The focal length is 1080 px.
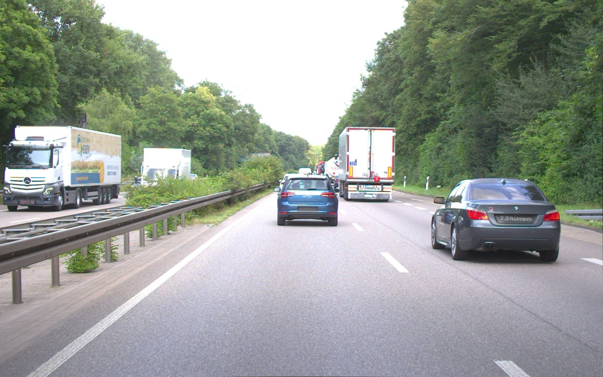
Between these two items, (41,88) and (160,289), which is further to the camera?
(41,88)

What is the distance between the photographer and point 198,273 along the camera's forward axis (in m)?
16.0

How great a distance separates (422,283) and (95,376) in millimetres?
7625

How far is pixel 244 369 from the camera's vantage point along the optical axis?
8310mm

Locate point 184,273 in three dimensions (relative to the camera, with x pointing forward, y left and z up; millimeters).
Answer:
(15999, 1709, -1307)

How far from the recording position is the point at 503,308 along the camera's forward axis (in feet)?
40.2

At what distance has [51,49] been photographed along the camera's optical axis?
66.5m

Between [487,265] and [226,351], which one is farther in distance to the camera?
[487,265]

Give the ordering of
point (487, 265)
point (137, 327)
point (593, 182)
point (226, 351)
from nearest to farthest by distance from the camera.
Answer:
point (226, 351), point (137, 327), point (487, 265), point (593, 182)

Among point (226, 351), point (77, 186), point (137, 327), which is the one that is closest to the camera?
point (226, 351)

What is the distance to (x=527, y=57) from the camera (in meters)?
60.9

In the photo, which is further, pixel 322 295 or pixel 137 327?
pixel 322 295

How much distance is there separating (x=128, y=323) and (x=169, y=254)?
29.4ft

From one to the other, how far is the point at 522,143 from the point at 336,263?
3890 cm

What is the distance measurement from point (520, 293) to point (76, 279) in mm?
6469

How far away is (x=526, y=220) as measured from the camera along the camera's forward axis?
17.2m

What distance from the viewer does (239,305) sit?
12.5 m

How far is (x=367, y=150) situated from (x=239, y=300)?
4389cm

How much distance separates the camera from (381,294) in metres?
13.5

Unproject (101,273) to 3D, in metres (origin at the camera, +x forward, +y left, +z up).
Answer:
(16.43, 3.03, -1.35)

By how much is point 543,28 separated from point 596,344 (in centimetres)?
5105

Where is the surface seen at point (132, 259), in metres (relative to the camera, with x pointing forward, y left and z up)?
(19.13, 2.97, -1.32)

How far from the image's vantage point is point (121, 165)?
6168 centimetres
